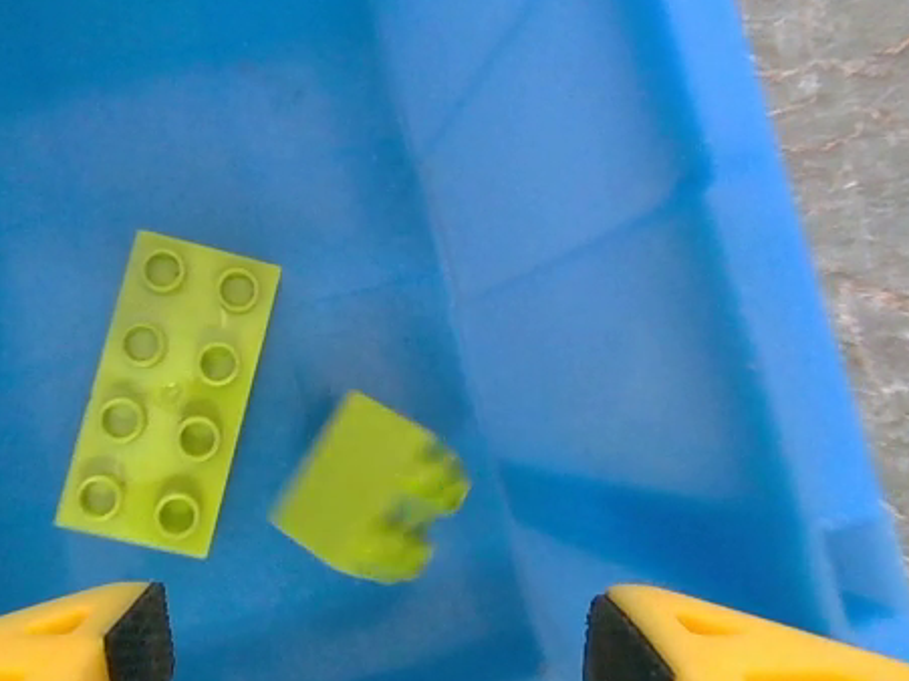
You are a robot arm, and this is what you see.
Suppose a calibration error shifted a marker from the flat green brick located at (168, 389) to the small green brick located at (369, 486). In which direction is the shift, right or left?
right
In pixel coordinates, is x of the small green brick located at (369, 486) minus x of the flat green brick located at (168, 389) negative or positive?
positive
